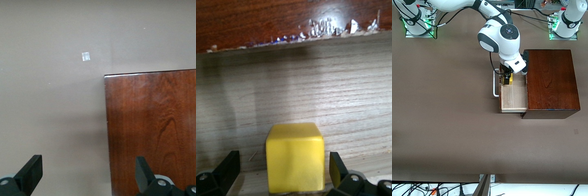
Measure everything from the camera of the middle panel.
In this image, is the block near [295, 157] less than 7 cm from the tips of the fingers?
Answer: yes
